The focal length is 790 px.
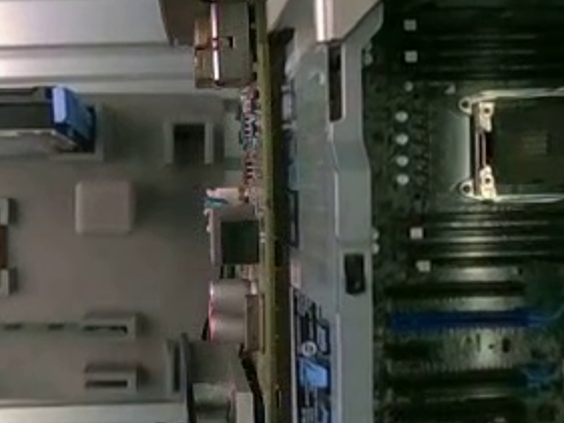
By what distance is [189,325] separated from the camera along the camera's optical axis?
535 mm

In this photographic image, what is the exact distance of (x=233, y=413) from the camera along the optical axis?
0.450ft

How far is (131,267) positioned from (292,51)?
0.584 ft

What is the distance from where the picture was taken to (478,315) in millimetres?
546

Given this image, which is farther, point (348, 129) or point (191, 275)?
point (191, 275)

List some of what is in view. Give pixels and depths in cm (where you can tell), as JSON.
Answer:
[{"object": "grey holder tray", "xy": [33, 367], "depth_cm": 52.0}, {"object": "gpu", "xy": [243, 233]}, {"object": "open computer case", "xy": [342, 135], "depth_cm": 39.5}, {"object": "motherboard", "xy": [552, 293], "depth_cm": 55.3}]

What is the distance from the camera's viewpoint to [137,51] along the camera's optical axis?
53.1cm

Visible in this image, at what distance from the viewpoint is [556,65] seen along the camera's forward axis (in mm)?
547

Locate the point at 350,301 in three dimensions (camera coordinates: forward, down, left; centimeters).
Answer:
(38.2, 4.3, -3.2)

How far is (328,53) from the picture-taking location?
1.291 feet

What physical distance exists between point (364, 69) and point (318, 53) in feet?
0.461

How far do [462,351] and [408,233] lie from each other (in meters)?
0.089

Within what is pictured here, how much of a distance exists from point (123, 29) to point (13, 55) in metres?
0.077

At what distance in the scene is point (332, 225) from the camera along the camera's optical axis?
389mm

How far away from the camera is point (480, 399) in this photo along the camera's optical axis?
21.61 inches

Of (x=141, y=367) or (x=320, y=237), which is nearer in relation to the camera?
(x=320, y=237)

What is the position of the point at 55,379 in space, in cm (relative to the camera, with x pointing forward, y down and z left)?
(52.2, 11.5, 15.4)
